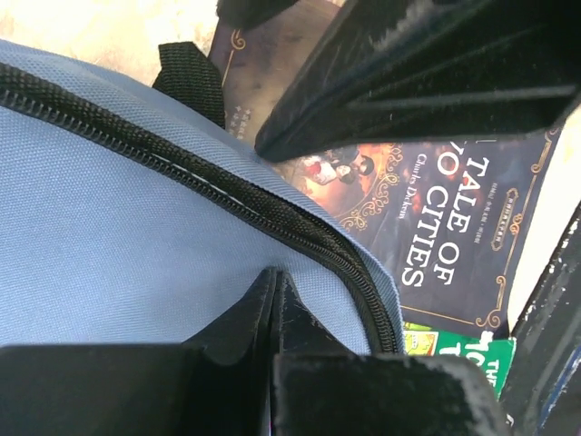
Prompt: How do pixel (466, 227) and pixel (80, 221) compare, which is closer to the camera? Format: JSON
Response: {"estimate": "pixel (80, 221)"}

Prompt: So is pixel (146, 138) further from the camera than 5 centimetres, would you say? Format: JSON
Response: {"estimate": true}

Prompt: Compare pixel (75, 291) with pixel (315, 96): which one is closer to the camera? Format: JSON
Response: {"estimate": "pixel (315, 96)"}

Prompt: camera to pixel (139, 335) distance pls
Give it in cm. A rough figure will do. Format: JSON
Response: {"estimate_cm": 16}

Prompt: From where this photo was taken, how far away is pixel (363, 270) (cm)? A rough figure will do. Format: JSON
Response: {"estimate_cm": 14}

